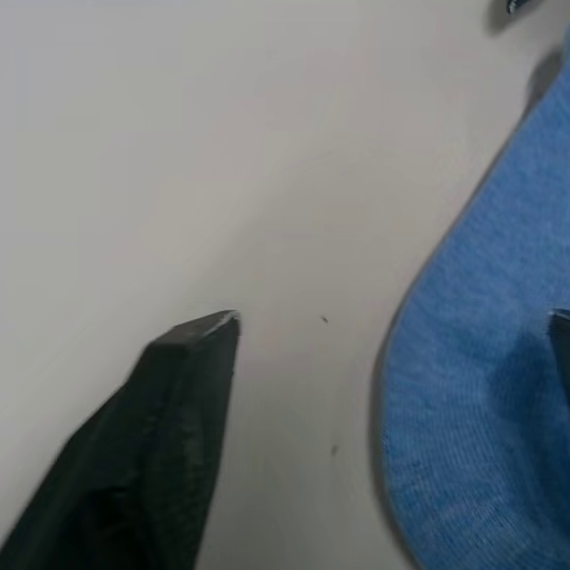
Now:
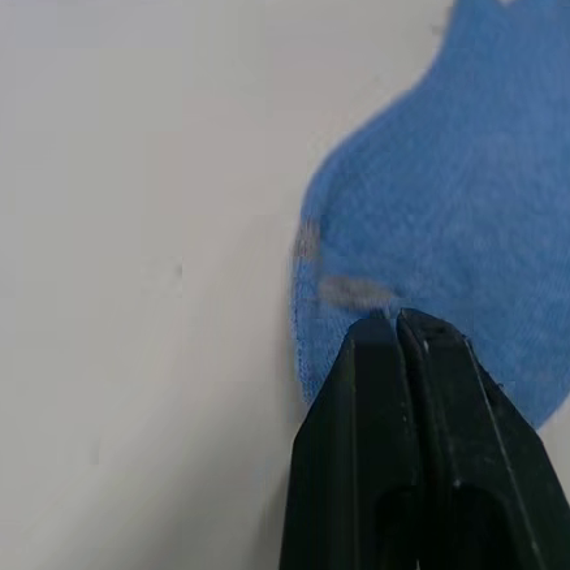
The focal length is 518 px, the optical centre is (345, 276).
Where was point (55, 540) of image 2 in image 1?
out of view
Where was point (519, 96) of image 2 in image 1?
out of view
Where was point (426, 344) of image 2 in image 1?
on the gripper
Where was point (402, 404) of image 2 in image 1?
on the gripper
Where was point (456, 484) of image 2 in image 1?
on the gripper
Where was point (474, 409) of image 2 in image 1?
on the gripper
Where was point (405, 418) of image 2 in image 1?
on the gripper
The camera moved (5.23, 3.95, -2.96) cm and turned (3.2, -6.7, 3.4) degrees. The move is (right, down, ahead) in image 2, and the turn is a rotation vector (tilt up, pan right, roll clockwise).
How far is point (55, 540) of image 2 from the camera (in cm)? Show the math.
Same point in image 1: out of view, so can't triangulate
Estimated depth ≈ 8.8 cm
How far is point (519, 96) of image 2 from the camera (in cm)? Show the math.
Same point in image 1: out of view, so can't triangulate
Estimated depth ≈ 15.2 cm
